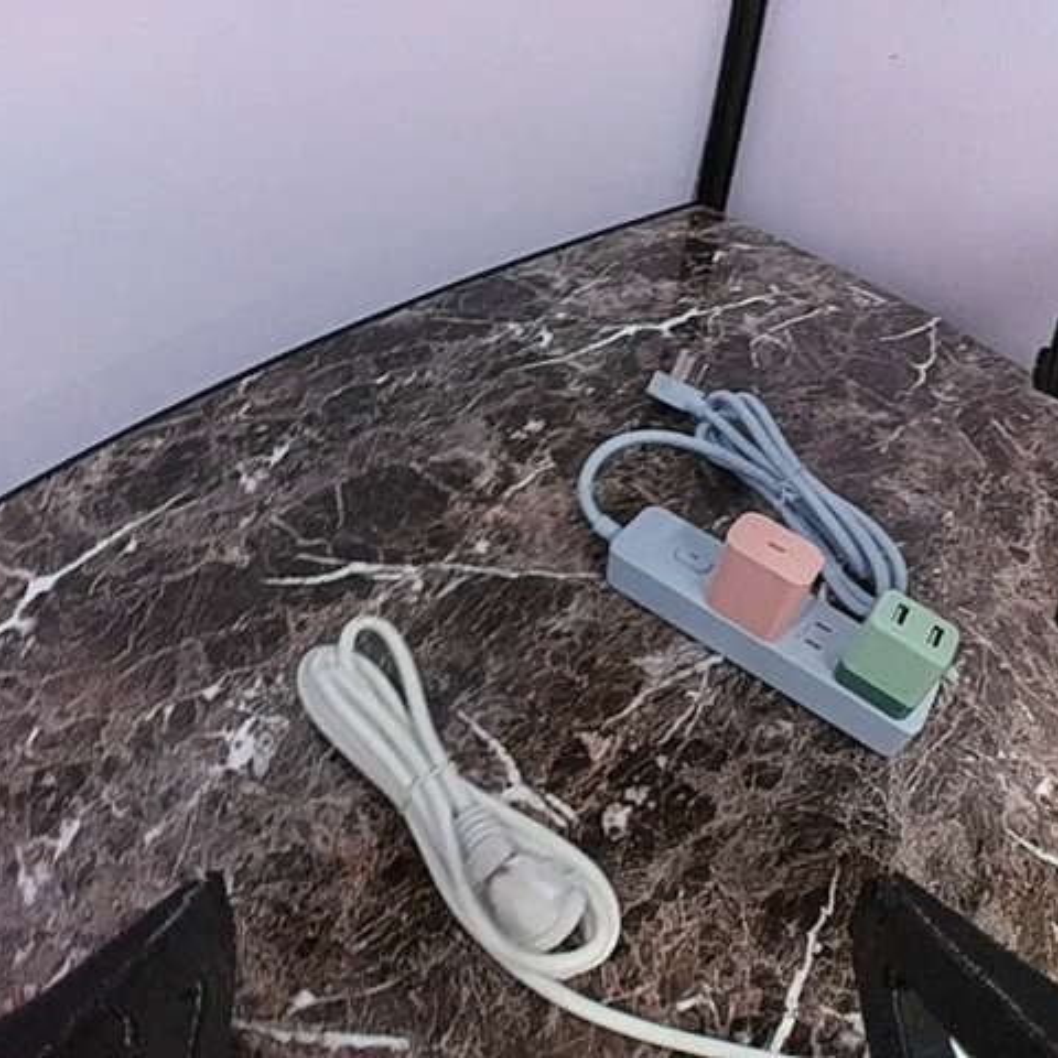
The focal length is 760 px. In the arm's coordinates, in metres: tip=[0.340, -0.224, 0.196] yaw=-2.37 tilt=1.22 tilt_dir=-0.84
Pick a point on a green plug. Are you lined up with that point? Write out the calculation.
Green plug: at (902, 649)
Going straight down, the gripper lands: below the picture
Gap right in the picture ~ 0.157 m
Gap up in the picture ~ 0.139 m
Picture right, in the arm's axes = (cos(yaw), sin(yaw)) = (cos(-2.37), sin(-2.37)) = (-0.717, -0.697)
Picture up, in the arm's axes = (-sin(yaw), cos(yaw)) = (0.697, -0.717)
Move = gap right * picture right + gap up * picture up = 0.157 * (-0.717, -0.697) + 0.139 * (0.697, -0.717) = (-0.016, -0.209) m
Target = tip + move = (0.340, -0.224) + (-0.016, -0.209) = (0.324, -0.433) m
Length of the move = sqrt((-0.016)**2 + (-0.209)**2) = 0.210 m
Lined up (within 0.02 m)? 0.210 >= 0.02, so no
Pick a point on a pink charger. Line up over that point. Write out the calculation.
Pink charger: at (770, 567)
Going straight down, the gripper lands: below the picture
Gap right in the picture ~ 0.106 m
Gap up in the picture ~ 0.180 m
Picture right, in the arm's axes = (cos(yaw), sin(yaw)) = (cos(-2.37), sin(-2.37)) = (-0.717, -0.697)
Picture up, in the arm's axes = (-sin(yaw), cos(yaw)) = (0.697, -0.717)
Move = gap right * picture right + gap up * picture up = 0.106 * (-0.717, -0.697) + 0.180 * (0.697, -0.717) = (0.049, -0.203) m
Target = tip + move = (0.340, -0.224) + (0.049, -0.203) = (0.389, -0.427) m
Length of the move = sqrt(0.049**2 + (-0.203)**2) = 0.209 m
Lined up before the move (within 0.02 m)? 0.209 >= 0.02, so no
